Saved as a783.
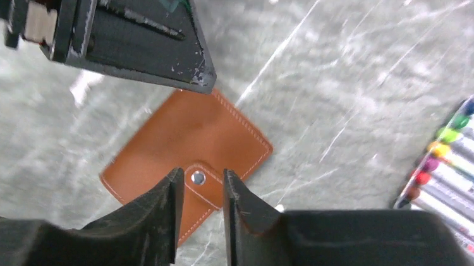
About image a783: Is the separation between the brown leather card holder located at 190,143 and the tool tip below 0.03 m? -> Nope.
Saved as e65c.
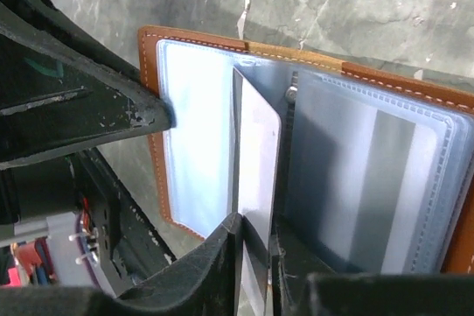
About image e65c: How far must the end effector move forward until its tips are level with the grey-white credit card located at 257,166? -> 0.009 m.
